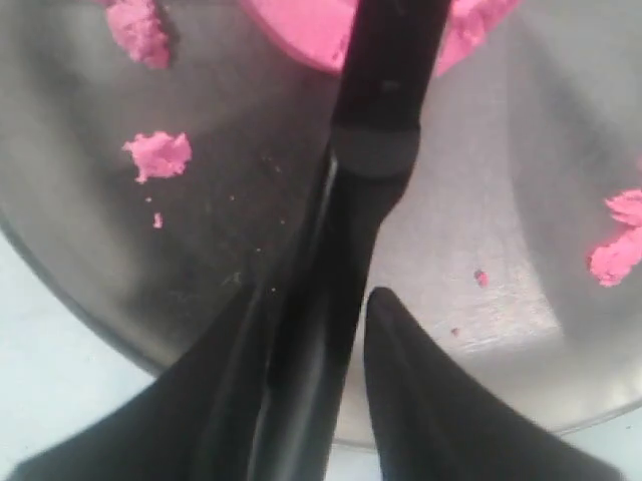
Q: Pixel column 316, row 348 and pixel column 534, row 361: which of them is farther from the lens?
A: pixel column 534, row 361
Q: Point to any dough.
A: column 291, row 25
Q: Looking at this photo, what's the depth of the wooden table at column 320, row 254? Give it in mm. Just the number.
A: not in the image
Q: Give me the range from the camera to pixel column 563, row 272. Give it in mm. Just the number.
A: 146
